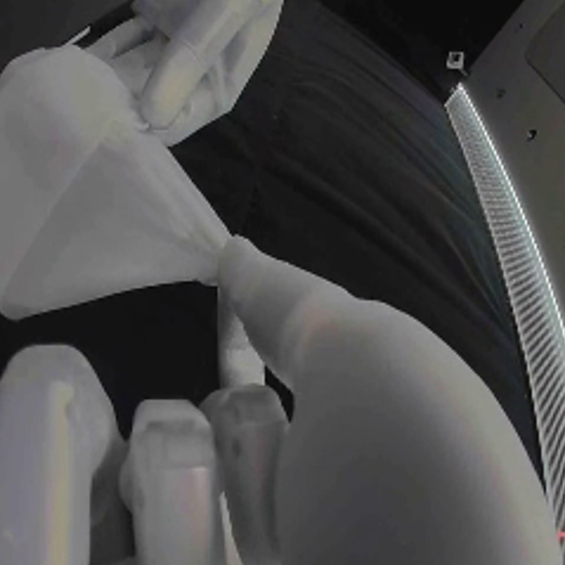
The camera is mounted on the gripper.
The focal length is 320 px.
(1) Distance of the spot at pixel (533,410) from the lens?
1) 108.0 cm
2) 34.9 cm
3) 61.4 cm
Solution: 1) 108.0 cm
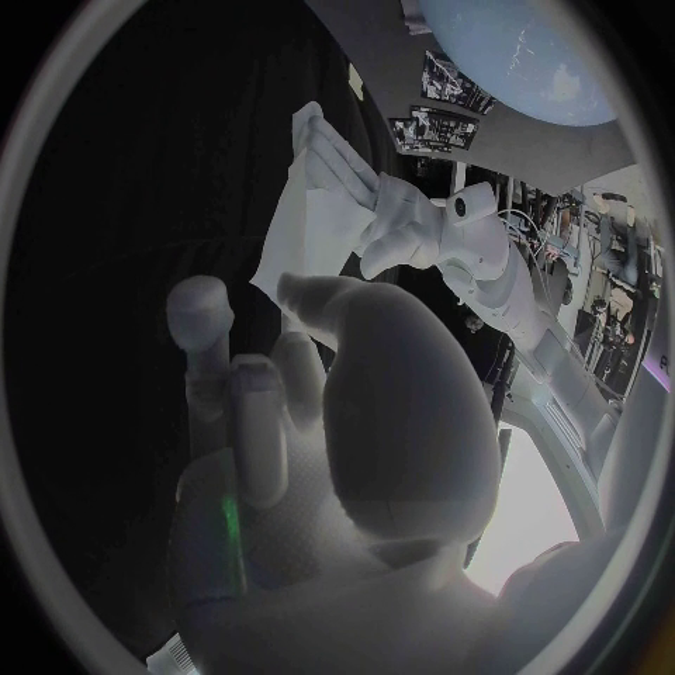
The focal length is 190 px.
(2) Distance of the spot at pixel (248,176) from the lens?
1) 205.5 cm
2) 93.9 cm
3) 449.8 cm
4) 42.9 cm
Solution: 4) 42.9 cm
